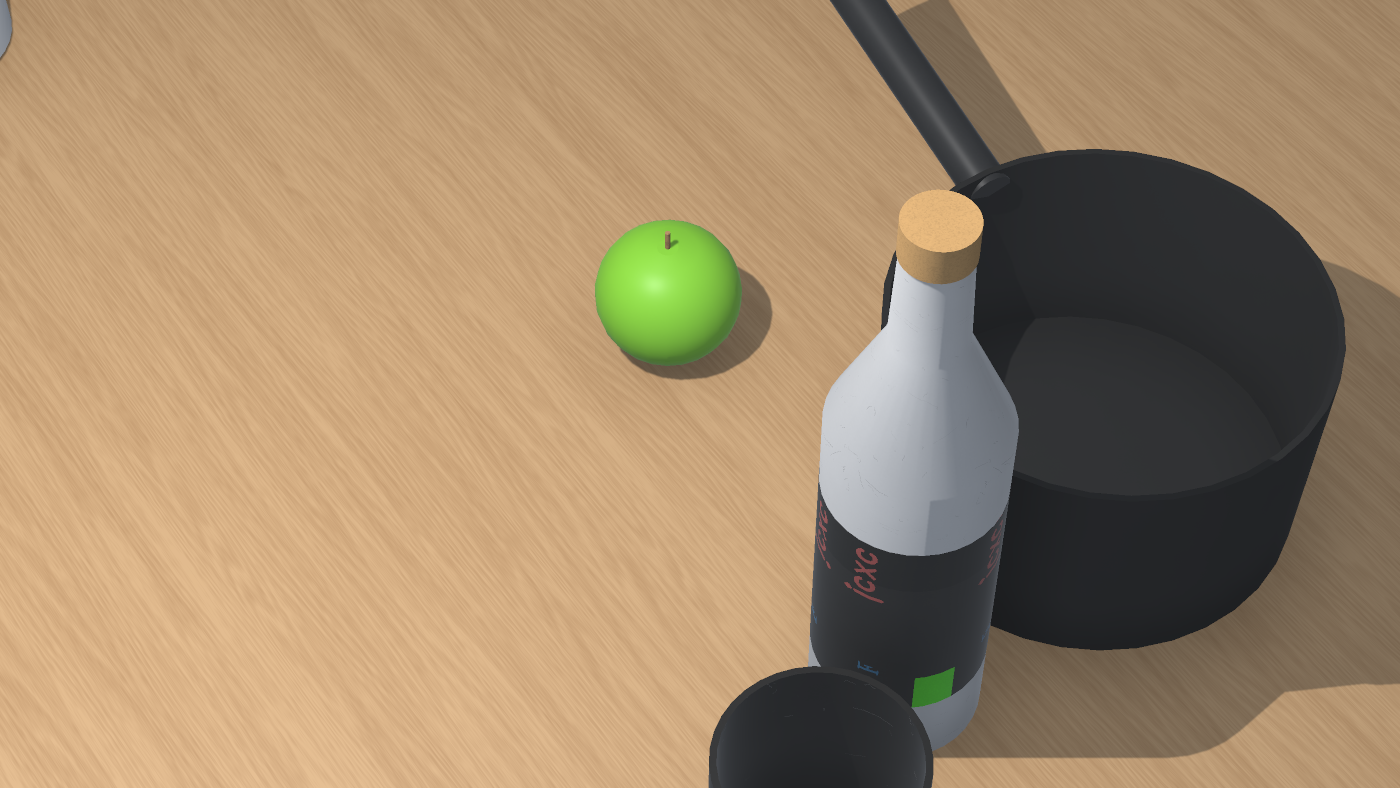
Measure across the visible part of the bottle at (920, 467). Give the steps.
Actual span ~ 7.4 cm
Opposite edges: (820, 453), (1011, 480)
Span in the image = sqrt((1011 - 820)**2 + (480 - 453)**2) = 193 px
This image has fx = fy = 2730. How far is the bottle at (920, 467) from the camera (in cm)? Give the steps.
Distance from the camera = focal length * actual span / span in the image = 2730 * 7.4 / 193 = 104.7 cm
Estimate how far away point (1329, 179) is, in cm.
139.0
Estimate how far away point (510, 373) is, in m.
1.310
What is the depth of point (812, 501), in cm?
126.2
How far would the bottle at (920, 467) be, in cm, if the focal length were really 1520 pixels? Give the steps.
Distance from the camera = focal length * actual span / span in the image = 1520 * 7.4 / 193 = 58.3 cm
